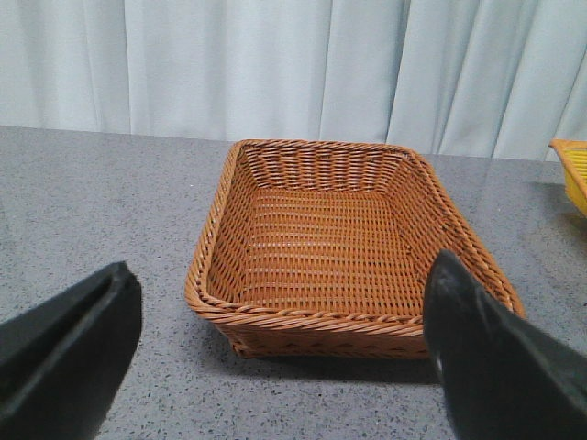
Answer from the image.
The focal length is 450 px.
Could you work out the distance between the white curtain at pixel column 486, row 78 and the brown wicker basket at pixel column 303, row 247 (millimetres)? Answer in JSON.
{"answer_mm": 466}
